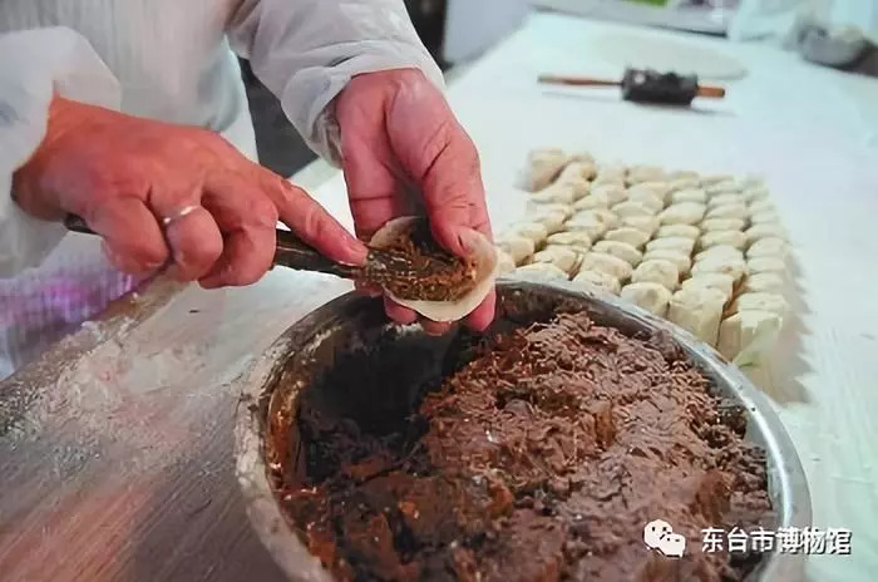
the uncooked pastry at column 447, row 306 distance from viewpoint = 89.6 cm
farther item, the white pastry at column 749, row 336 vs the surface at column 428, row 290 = the white pastry at column 749, row 336
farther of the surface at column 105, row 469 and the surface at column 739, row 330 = the surface at column 739, row 330
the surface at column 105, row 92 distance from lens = 91.6 cm
